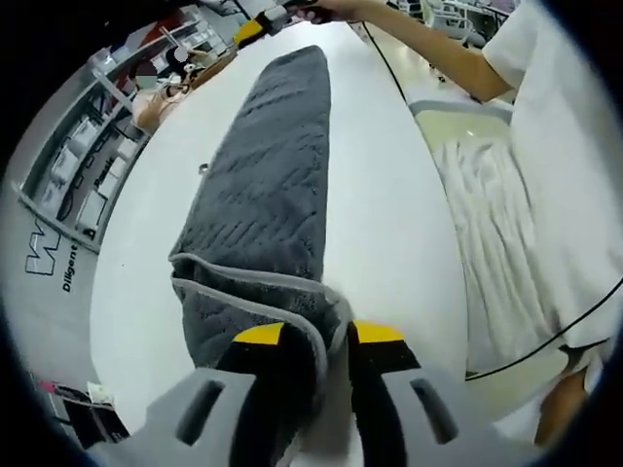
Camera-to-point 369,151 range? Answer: 180 millimeters
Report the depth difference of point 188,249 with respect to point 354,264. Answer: 51 millimeters
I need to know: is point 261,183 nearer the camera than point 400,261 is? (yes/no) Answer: no
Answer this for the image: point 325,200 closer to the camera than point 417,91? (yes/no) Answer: yes
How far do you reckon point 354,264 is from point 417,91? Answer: 376 millimeters
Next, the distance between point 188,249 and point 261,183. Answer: 109 millimeters
